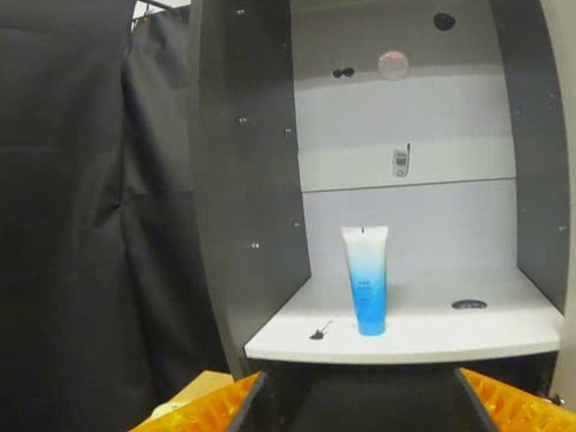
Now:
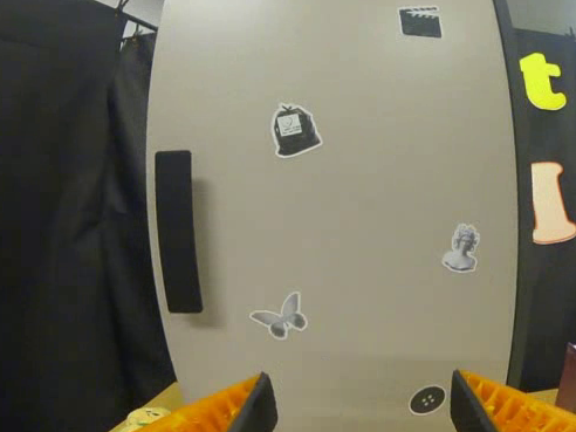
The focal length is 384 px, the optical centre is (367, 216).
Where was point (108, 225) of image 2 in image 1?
[128, 208]
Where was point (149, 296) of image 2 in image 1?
[175, 281]
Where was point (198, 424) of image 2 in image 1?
on the gripper
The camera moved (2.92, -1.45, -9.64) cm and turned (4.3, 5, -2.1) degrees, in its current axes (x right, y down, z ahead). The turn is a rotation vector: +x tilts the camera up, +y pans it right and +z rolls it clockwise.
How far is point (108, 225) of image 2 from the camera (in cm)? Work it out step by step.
In image 1: (128, 208)
Lens distortion: too large to triangulate
Depth ≈ 96.1 cm
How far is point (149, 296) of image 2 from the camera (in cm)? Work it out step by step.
In image 1: (175, 281)
Lens distortion: too large to triangulate
Depth ≈ 95.6 cm
